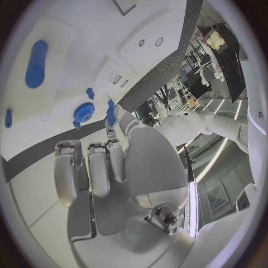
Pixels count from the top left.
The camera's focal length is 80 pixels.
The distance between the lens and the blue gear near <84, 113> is 6.8 inches.
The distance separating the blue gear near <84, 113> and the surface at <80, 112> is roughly 0.5 inches.
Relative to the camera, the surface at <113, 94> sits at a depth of 8.8 inches.
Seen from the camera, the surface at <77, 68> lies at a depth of 3.2 inches.
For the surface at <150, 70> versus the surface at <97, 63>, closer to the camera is the surface at <97, 63>.
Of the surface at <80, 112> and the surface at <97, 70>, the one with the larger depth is the surface at <80, 112>.
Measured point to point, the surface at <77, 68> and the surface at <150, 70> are 9.3 inches apart.
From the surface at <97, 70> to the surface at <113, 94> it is 4.5 inches.
